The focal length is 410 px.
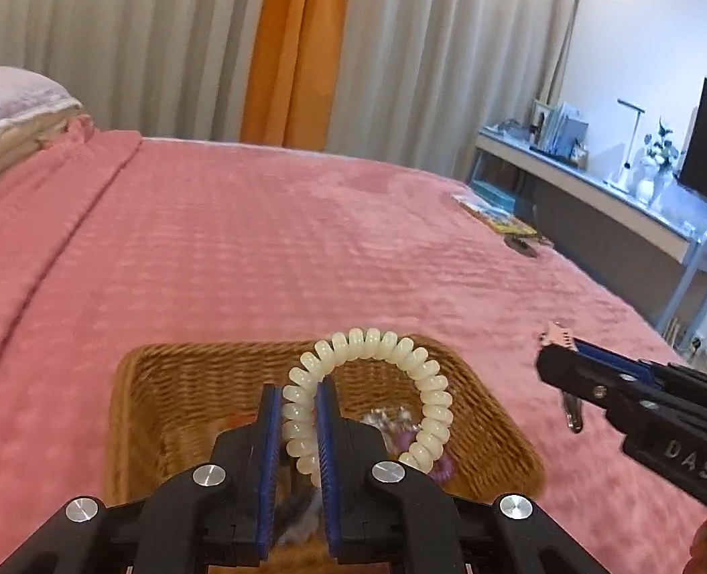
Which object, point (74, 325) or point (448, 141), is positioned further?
point (448, 141)

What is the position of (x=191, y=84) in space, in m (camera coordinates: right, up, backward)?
(-0.692, 0.914, -1.578)

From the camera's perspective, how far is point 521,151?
182.4 centimetres

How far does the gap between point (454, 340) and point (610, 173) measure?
1947 mm

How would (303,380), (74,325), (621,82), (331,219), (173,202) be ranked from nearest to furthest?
(303,380)
(74,325)
(173,202)
(331,219)
(621,82)

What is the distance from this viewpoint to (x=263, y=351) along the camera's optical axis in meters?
0.315

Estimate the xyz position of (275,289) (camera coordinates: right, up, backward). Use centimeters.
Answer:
(-9.8, -0.2, -51.0)

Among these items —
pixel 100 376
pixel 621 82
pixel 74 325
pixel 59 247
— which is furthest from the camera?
pixel 621 82

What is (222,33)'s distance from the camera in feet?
4.901

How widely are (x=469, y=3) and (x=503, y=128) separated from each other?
0.714 m

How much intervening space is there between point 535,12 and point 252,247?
2.351m

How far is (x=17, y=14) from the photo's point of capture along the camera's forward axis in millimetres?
1093

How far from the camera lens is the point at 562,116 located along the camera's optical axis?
1.927 meters

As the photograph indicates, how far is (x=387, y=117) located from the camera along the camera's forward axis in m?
1.969

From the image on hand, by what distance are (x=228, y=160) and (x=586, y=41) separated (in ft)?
7.251

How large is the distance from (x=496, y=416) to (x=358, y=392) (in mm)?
122

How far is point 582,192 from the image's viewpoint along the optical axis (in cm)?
148.3

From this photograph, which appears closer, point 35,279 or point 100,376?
point 100,376

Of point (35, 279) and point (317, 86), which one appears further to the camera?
point (317, 86)

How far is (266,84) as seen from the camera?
169.9cm

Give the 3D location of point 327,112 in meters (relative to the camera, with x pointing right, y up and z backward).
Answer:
(-0.108, 0.840, -1.860)

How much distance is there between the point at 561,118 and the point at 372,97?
3.468 feet

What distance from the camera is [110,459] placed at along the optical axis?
0.614ft
